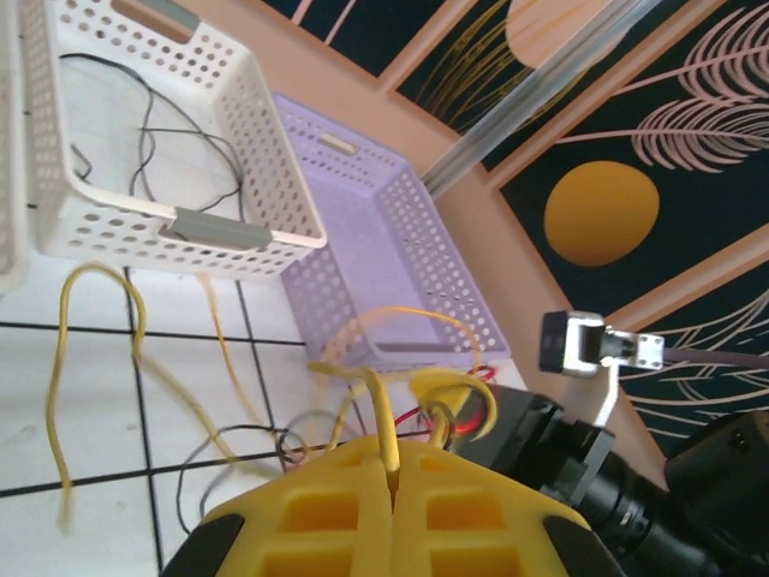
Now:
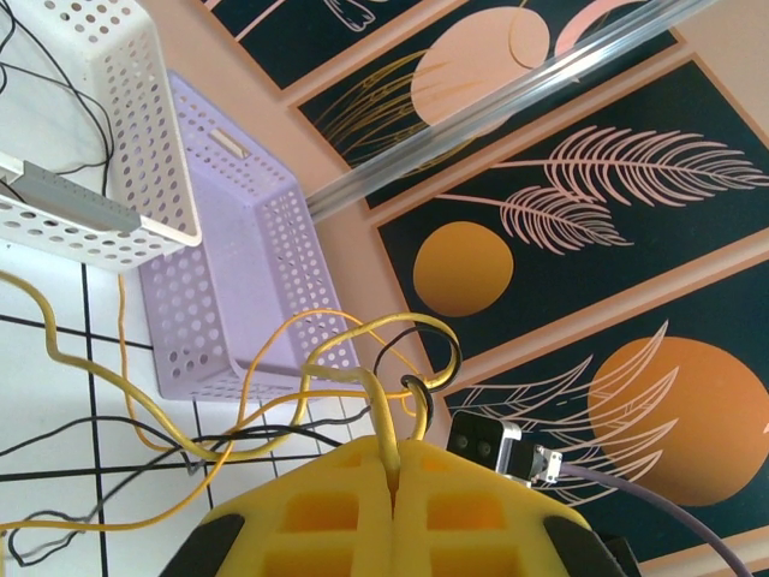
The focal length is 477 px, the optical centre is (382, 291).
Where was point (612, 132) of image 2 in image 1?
[764, 11]
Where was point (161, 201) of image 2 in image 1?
[288, 212]
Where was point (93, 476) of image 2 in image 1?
[276, 458]
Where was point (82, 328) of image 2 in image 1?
[246, 336]
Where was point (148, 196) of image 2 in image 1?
[276, 211]
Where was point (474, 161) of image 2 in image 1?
[592, 93]
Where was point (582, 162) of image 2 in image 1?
[729, 58]
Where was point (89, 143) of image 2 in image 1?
[223, 176]
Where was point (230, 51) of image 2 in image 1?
[322, 56]
